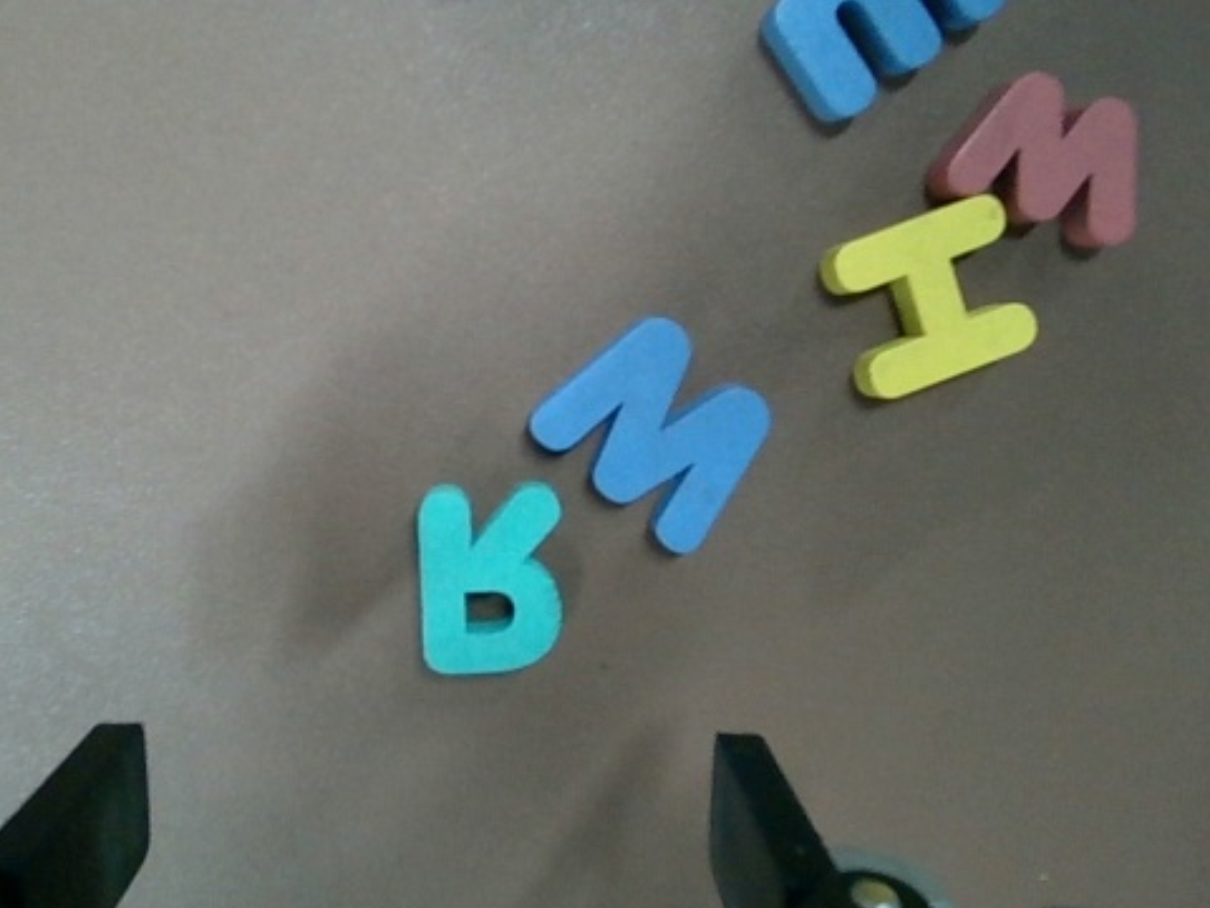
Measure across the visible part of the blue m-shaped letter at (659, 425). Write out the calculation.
True size ≈ 3.5 cm
Edge pixels: (587, 366), (735, 488)
Size in pixels = √((735 - 587)² + (488 - 366)²) = 192 px
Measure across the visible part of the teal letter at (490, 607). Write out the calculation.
True size ≈ 2.8 cm
Edge pixels: (490, 520), (490, 672)
Size in pixels = 672 - 520 = 152 px
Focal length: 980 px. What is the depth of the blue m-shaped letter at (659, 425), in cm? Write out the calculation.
Depth = focal length × true size / size in pixels = 980 × 3.5 / 192 = 17.9 cm
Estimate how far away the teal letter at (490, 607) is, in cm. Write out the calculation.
Depth = focal length × true size / size in pixels = 980 × 2.8 / 152 = 18.1 cm
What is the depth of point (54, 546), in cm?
18.0
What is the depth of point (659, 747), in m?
0.189
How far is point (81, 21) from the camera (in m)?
0.169
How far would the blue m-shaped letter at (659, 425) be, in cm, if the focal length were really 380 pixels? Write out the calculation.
Depth = focal length × true size / size in pixels = 380 × 3.5 / 192 = 6.9 cm
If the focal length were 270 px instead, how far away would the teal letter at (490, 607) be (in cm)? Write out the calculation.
Depth = focal length × true size / size in pixels = 270 × 2.8 / 152 = 5.0 cm
